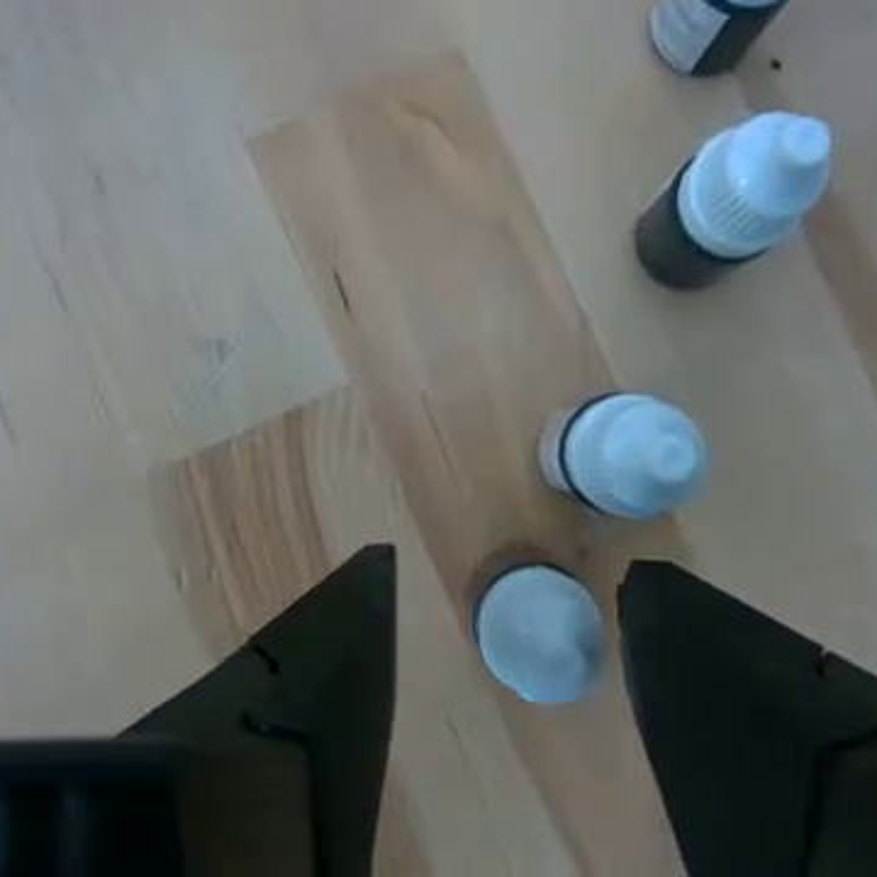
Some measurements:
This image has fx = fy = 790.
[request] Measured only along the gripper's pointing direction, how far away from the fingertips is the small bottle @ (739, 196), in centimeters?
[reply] 1.4
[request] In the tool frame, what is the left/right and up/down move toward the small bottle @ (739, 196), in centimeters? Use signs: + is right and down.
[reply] [2.9, -5.1]
